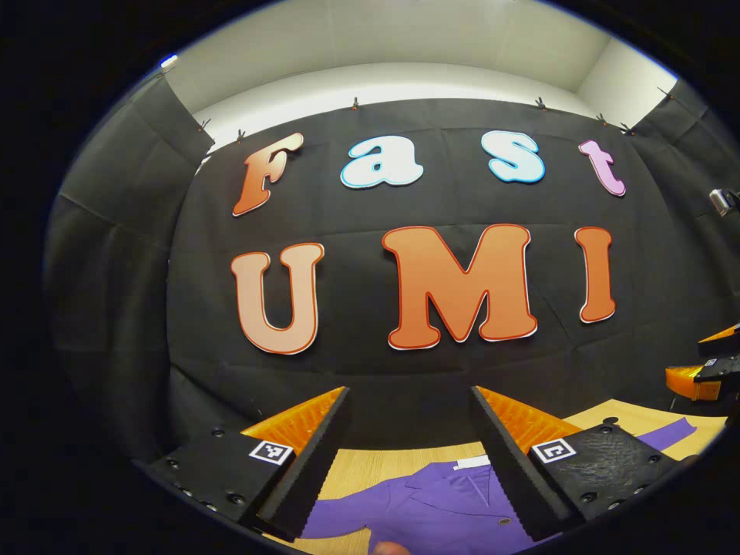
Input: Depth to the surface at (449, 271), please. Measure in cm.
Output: The depth is 56.4 centimetres.
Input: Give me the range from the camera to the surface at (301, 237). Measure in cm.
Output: I'd say 67.5 centimetres.
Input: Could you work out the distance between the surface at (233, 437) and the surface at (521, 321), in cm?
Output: My estimate is 63.6 centimetres.
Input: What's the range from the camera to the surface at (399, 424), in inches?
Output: Approximately 22.4 inches.
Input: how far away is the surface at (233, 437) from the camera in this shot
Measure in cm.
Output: The depth is 6.9 centimetres.
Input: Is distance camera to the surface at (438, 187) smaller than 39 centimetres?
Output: No
